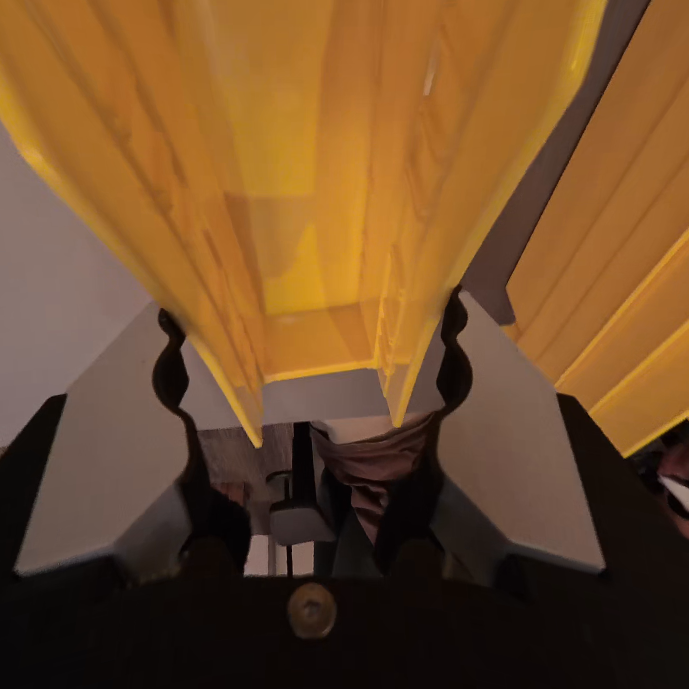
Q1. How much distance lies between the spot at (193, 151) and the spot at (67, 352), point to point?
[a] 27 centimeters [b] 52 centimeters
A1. a

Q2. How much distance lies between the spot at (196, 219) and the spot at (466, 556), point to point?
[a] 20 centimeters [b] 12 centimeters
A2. b

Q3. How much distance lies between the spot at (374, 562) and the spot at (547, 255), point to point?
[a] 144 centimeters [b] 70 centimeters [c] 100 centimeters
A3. b

